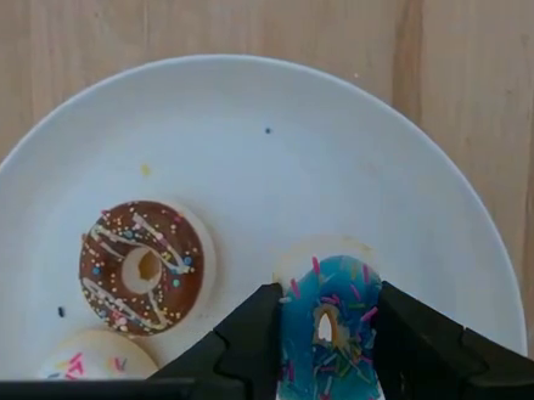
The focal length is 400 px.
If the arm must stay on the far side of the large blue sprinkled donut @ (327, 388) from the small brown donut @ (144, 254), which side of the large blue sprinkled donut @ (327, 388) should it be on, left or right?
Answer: Right
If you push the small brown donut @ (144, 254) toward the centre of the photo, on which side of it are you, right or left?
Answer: Left
